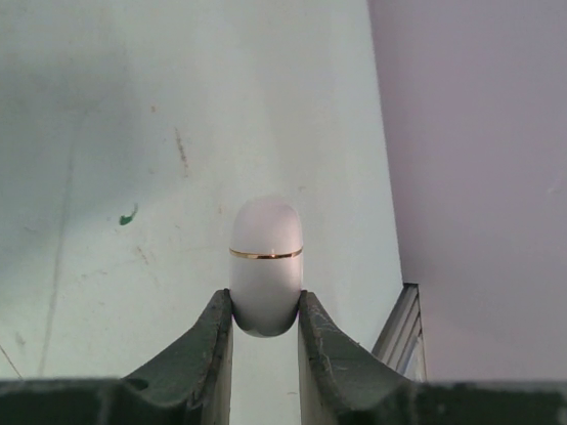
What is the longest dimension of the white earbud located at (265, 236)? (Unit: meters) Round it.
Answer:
0.04
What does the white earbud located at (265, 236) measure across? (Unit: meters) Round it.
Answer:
0.02
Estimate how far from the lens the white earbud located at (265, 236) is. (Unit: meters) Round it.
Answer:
0.13
